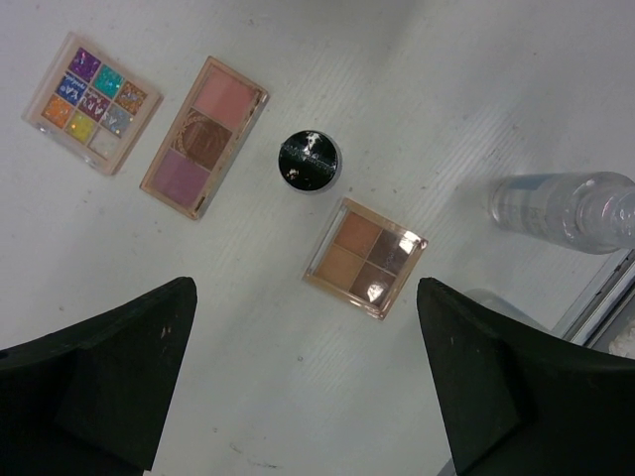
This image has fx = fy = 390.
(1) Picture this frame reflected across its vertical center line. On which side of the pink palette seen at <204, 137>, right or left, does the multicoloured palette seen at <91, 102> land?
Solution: Right.
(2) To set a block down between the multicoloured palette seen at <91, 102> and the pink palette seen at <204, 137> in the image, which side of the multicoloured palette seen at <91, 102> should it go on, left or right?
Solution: Right.
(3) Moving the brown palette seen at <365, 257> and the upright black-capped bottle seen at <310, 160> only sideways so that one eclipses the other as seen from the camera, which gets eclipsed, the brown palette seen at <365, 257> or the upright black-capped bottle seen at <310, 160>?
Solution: The brown palette.
